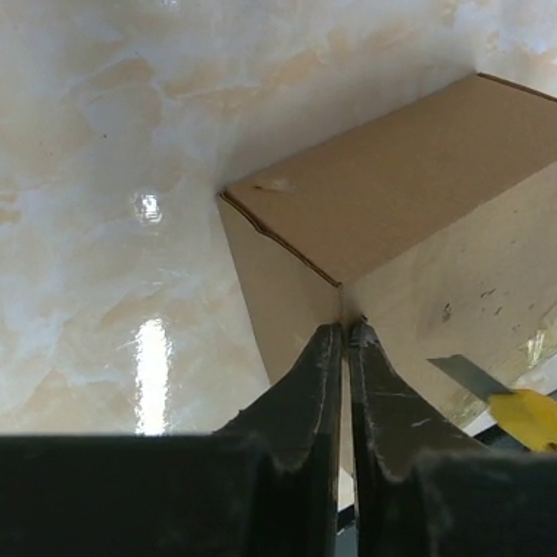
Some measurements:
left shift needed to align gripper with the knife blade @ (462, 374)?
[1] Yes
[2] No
[2]
